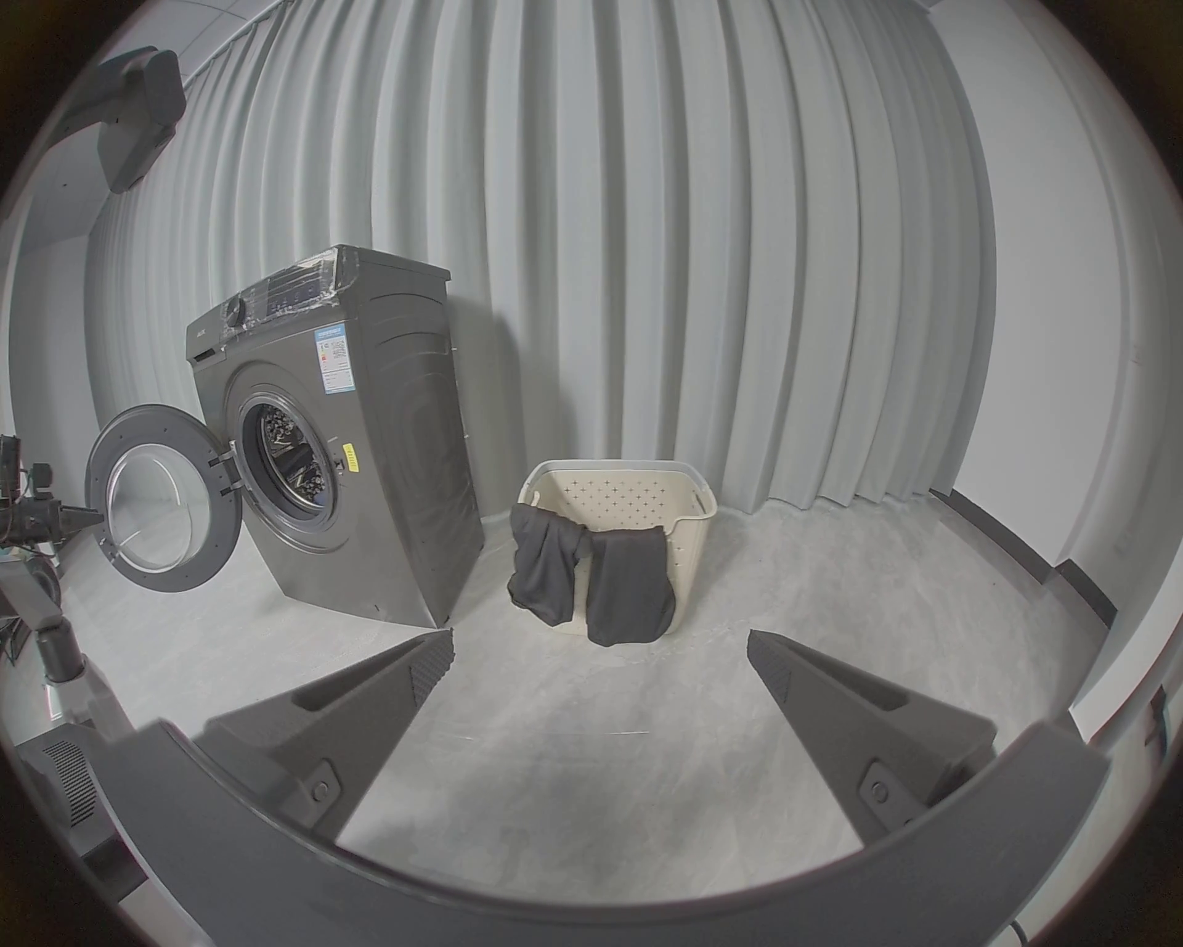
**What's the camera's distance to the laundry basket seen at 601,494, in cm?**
Roughly 81.2 cm

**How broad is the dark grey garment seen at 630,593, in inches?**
Roughly 5.9 in

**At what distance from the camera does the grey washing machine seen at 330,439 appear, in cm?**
Roughly 49.0 cm

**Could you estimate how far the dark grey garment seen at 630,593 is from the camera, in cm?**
Roughly 56.7 cm

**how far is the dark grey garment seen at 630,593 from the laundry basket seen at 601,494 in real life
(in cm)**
Roughly 30.0 cm

